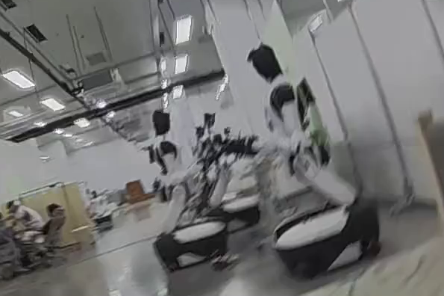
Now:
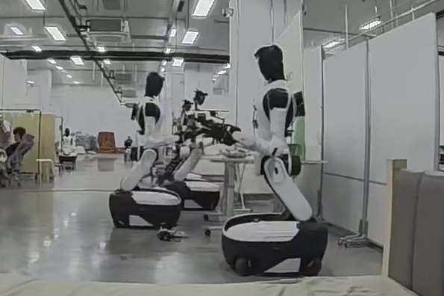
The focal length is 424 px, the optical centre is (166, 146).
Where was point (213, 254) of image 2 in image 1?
[272, 267]
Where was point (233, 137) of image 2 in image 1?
[254, 147]
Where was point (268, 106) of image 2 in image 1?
[277, 105]
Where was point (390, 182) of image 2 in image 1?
[422, 138]
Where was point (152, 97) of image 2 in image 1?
[164, 134]
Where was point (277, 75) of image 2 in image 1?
[276, 71]
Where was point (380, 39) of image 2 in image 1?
[361, 0]
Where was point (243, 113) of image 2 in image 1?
[256, 120]
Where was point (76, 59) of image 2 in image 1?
[81, 122]
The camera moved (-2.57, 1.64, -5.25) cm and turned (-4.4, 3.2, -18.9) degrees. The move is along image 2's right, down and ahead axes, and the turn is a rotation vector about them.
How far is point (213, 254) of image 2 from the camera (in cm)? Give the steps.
In image 1: (272, 267)
Lens distortion: too large to triangulate
Depth ≈ 332.2 cm
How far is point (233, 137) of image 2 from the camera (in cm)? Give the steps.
In image 1: (254, 147)
Lens distortion: small
With the camera's turn undone = (254, 147) rotated by (4.4, -3.2, 18.9) degrees = (230, 139)
Shift in x = 230 − 233 = -3 px, too small to triangulate
Depth ≈ 269.3 cm
